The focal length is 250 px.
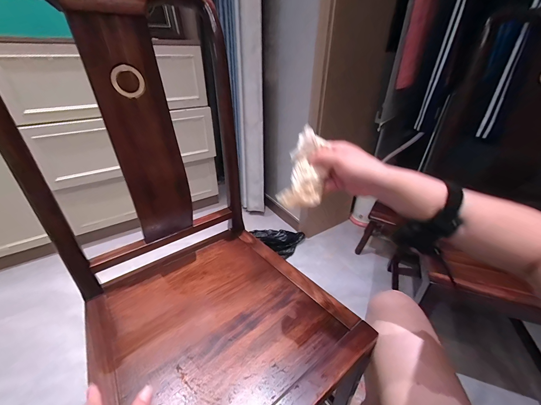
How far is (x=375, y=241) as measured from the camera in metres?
1.431

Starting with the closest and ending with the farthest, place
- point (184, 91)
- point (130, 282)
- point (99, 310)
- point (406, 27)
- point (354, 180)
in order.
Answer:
1. point (354, 180)
2. point (99, 310)
3. point (130, 282)
4. point (406, 27)
5. point (184, 91)

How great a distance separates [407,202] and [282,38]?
1.188m

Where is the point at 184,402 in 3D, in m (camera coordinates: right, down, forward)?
(-0.135, 0.316, 0.387)

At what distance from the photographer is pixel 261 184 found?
150.7cm

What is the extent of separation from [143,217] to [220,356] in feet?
1.065

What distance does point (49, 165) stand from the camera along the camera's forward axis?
1106mm

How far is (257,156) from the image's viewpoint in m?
1.438

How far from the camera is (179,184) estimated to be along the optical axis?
55.1 cm

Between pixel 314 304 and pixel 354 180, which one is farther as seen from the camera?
pixel 314 304

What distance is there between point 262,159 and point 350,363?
3.779 ft

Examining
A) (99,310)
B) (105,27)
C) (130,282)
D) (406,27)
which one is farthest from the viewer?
(406,27)

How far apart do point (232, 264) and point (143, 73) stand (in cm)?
46.5

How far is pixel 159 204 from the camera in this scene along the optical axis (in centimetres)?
54.6

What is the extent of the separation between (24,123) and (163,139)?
3.167 feet

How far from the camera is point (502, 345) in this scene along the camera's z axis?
3.145 ft

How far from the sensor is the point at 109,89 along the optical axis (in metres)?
0.439

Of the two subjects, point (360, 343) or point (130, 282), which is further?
point (130, 282)

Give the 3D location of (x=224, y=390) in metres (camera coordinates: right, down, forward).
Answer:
(-0.076, 0.311, 0.405)

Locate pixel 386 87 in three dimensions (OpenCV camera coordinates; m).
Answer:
(0.619, -0.617, 1.314)

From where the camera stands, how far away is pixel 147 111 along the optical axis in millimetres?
486

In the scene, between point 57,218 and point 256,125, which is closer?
point 57,218

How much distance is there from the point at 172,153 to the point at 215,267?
30.1 centimetres
